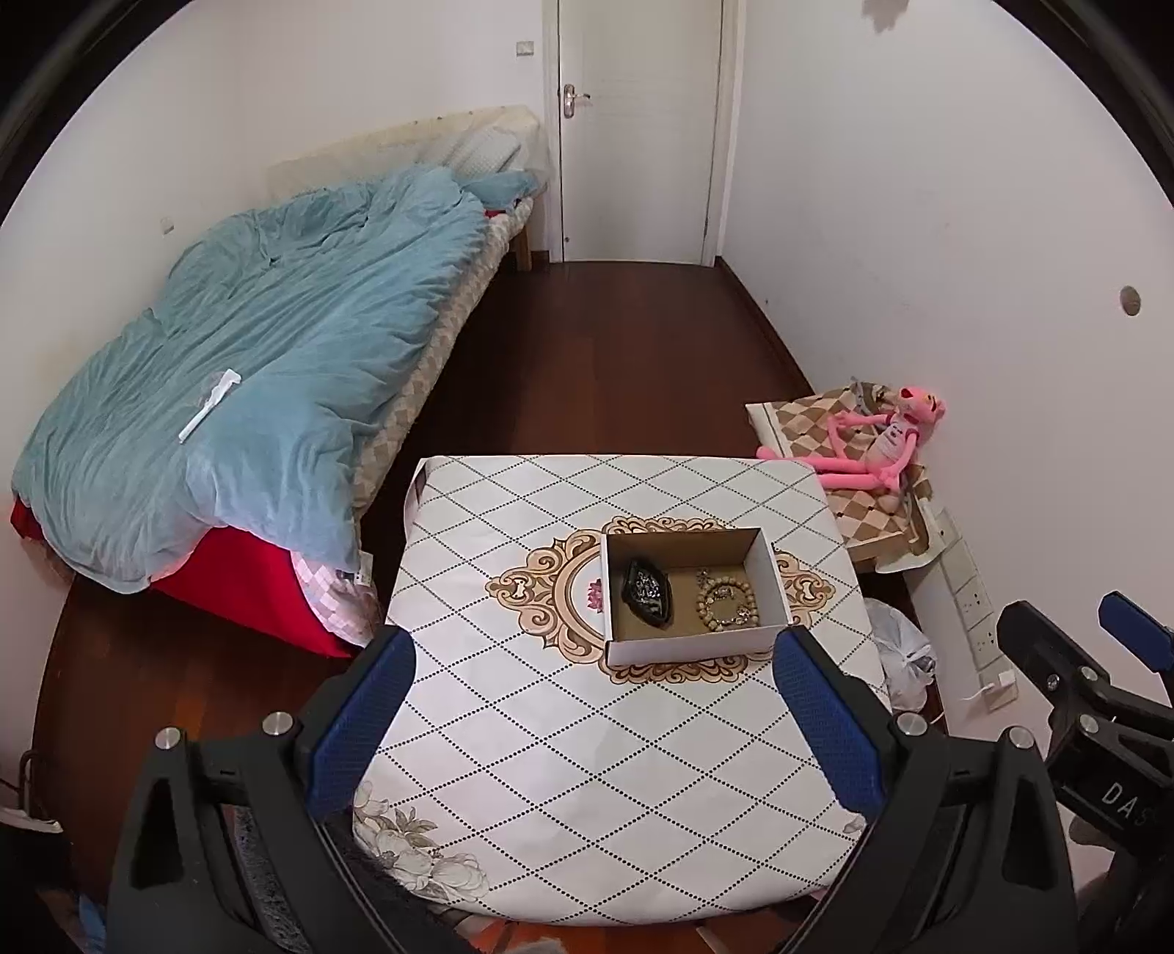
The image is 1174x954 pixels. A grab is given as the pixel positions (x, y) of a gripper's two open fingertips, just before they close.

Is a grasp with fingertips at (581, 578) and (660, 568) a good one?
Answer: Yes

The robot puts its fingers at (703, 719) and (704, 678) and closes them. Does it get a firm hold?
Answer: No

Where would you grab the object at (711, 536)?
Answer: [[686, 669], [688, 630]]

